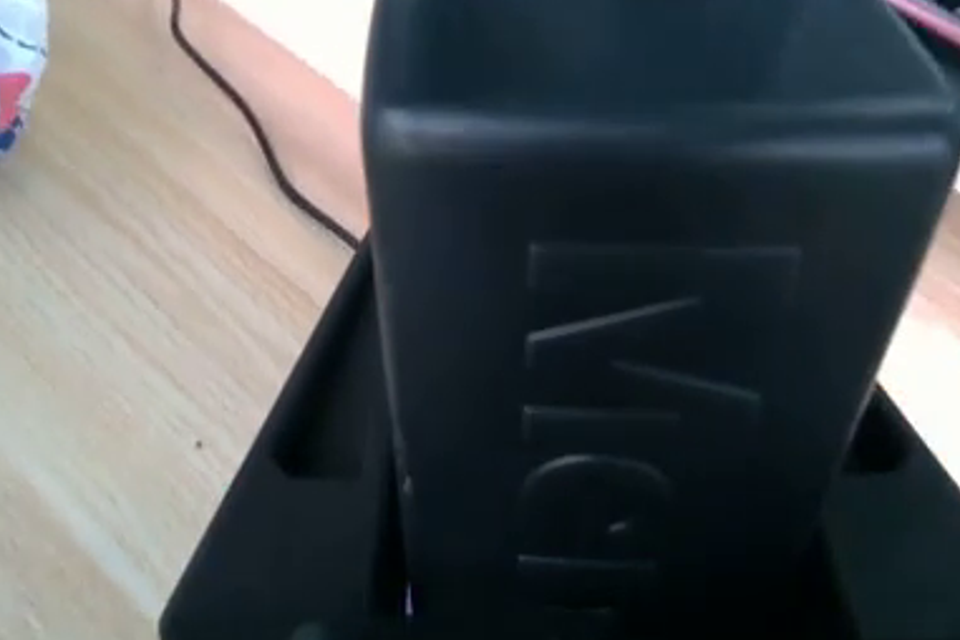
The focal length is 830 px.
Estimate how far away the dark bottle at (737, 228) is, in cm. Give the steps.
Physical size ≈ 3.6 cm
Endpoints: (374, 228), (936, 228)
Size in pixels = 936 − 374 = 562 px
Distance = focal length × physical size ÷ size in pixels = 830 × 3.6 ÷ 562 = 5.3 cm
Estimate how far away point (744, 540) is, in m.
0.072
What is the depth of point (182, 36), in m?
0.518
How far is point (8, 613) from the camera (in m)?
0.178
